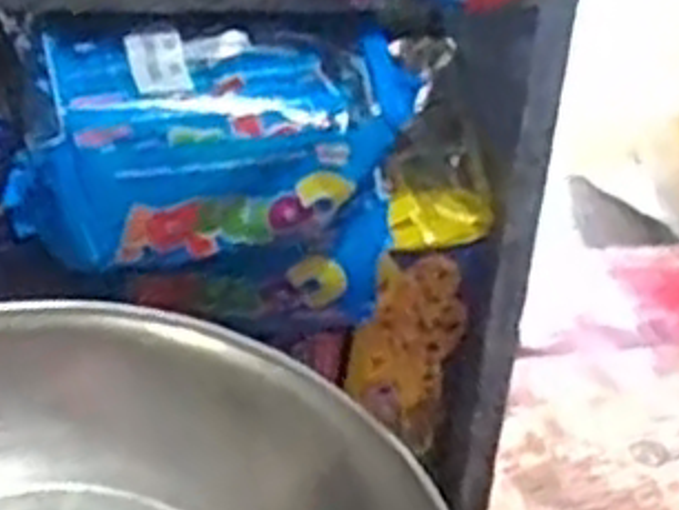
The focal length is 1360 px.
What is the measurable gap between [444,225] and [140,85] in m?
0.15

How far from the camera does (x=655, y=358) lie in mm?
1273

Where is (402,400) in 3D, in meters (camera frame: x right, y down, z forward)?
(0.031, 0.071, 0.661)

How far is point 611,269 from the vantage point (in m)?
1.44

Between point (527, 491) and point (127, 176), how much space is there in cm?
71.9

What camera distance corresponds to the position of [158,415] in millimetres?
467

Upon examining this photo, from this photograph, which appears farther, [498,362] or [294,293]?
[498,362]

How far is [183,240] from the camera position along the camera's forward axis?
505 mm

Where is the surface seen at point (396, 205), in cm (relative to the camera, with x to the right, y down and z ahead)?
(2.4, -2.1, 57.9)

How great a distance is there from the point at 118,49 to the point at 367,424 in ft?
0.54

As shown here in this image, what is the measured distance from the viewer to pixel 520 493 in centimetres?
112.7

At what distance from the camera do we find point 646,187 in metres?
1.94

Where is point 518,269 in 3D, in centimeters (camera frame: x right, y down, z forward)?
(7.8, 0.7, 60.2)

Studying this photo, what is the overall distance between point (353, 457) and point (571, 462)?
0.74 meters

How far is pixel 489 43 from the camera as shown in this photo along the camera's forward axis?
0.63 meters

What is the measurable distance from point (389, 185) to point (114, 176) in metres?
0.14

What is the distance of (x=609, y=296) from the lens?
1414mm

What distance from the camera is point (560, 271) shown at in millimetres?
1452

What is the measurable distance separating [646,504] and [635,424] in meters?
0.13

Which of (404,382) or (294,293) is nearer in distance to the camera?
(294,293)
